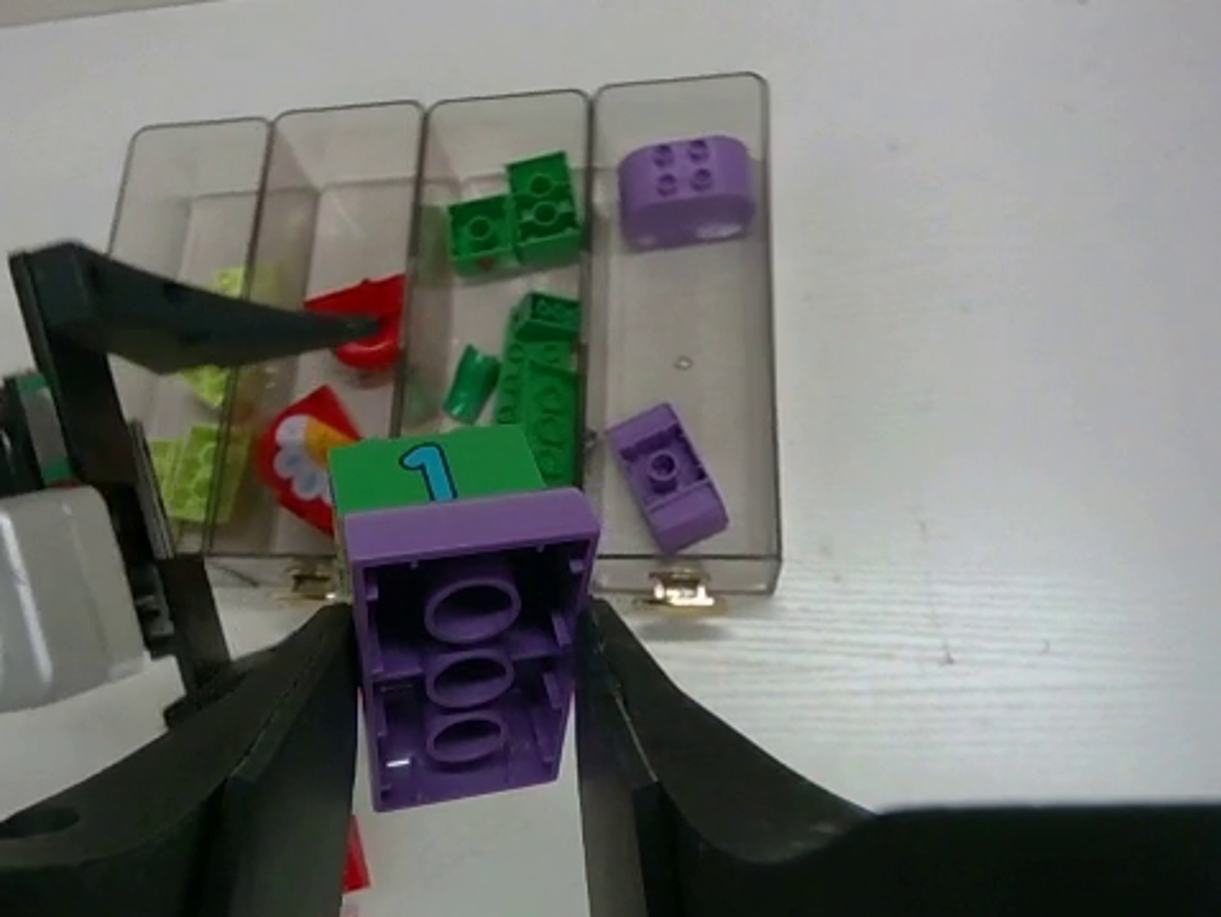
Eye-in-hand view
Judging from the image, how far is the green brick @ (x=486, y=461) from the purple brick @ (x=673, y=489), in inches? 11.6 in
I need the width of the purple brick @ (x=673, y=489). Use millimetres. 32 mm
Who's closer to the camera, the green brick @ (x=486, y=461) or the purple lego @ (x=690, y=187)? The green brick
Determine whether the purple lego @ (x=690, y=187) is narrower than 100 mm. Yes
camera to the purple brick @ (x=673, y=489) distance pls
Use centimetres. 44.2 cm
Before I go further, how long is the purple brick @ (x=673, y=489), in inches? 2.4 in
